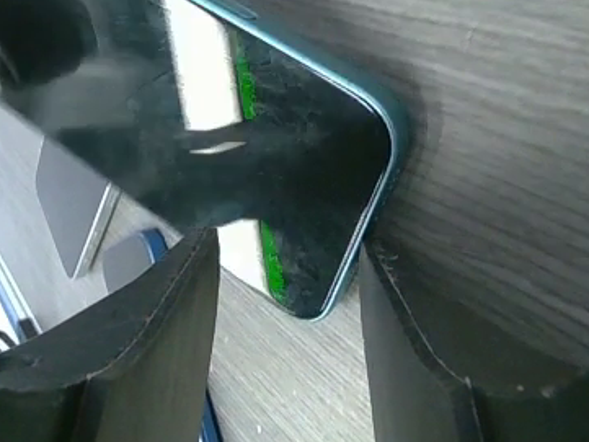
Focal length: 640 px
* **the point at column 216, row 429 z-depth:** 10.2 inches
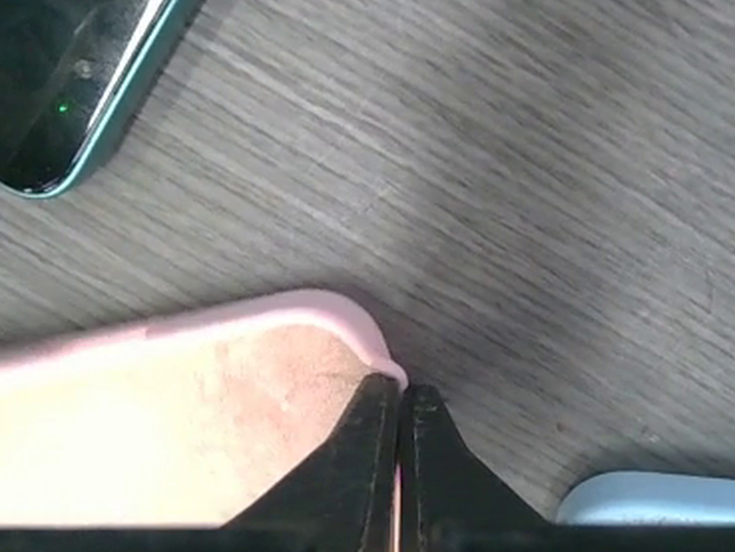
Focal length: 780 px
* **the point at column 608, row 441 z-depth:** 5.8 inches
